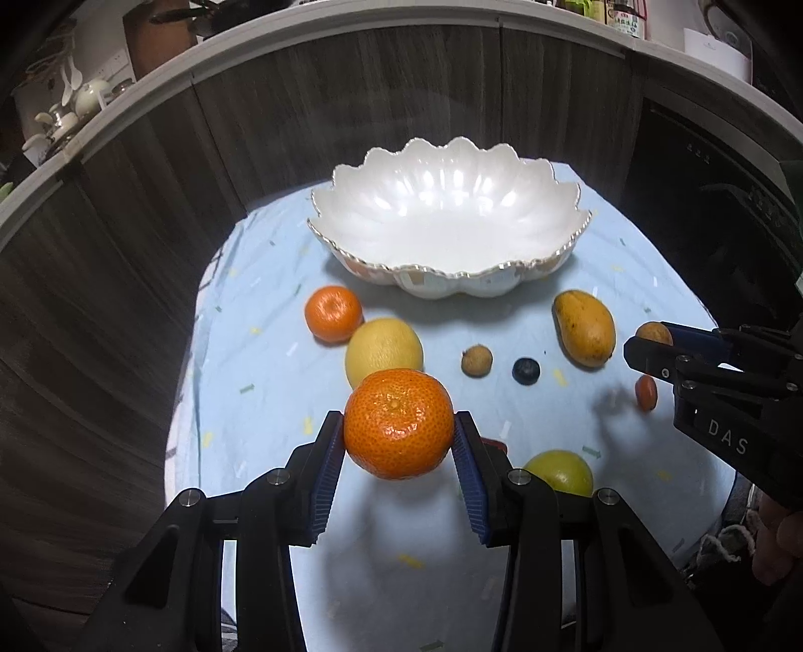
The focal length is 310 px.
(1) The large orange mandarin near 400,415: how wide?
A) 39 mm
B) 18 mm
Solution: A) 39 mm
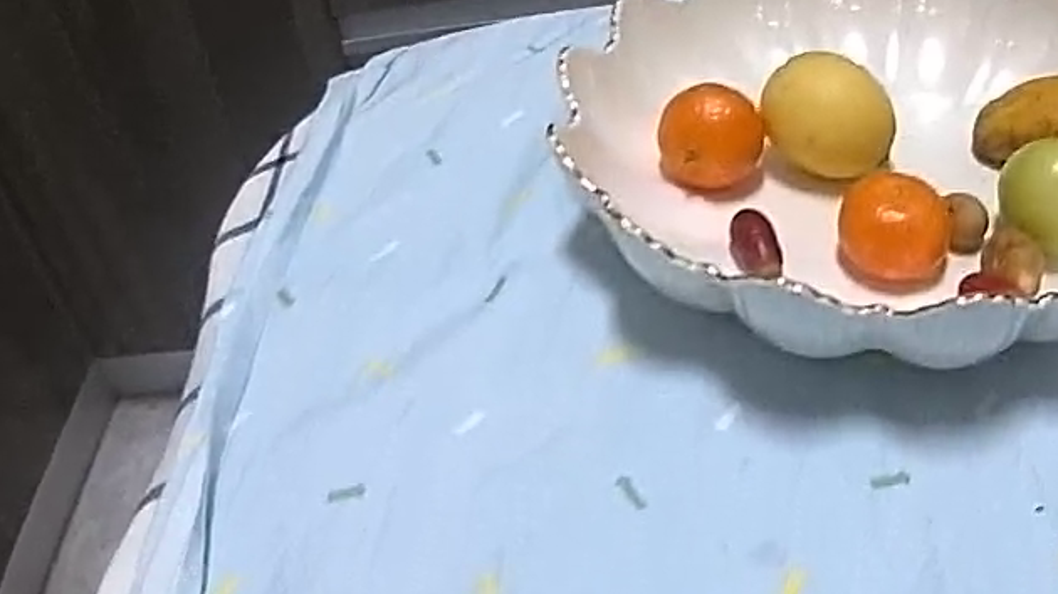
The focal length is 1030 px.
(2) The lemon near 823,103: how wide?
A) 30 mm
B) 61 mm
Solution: B) 61 mm
